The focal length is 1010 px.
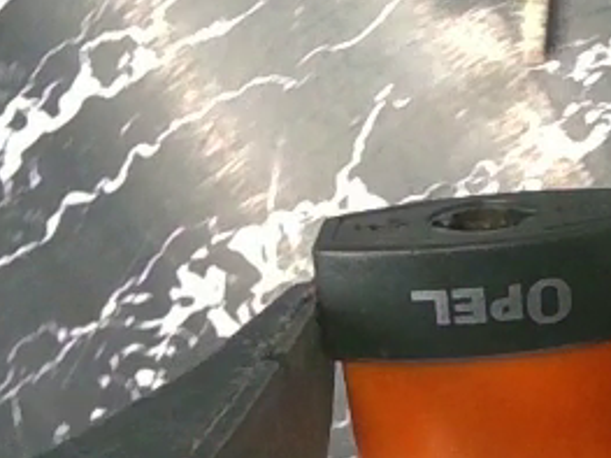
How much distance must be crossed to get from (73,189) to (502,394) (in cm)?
35.5

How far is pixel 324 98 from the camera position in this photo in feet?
1.343

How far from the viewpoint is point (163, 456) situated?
0.293 ft

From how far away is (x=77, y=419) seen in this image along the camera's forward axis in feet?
1.575

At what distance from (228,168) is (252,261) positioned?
0.040 m

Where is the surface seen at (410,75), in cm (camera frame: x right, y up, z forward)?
(4.2, 6.0, 39.4)

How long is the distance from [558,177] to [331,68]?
101 mm

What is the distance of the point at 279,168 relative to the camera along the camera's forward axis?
422 mm

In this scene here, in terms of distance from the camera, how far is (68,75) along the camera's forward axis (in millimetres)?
449

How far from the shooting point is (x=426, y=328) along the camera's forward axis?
0.127m

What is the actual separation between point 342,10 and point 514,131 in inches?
3.28

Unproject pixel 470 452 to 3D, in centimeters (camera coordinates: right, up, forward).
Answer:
(2.2, -2.9, 13.0)

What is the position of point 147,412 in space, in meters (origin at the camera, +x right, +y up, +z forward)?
(-0.015, -0.018, 0.103)

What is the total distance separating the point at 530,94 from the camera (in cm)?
37.8

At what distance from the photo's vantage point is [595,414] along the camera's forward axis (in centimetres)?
12.8

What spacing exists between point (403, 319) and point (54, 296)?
0.365 m

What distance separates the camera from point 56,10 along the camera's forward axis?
445mm
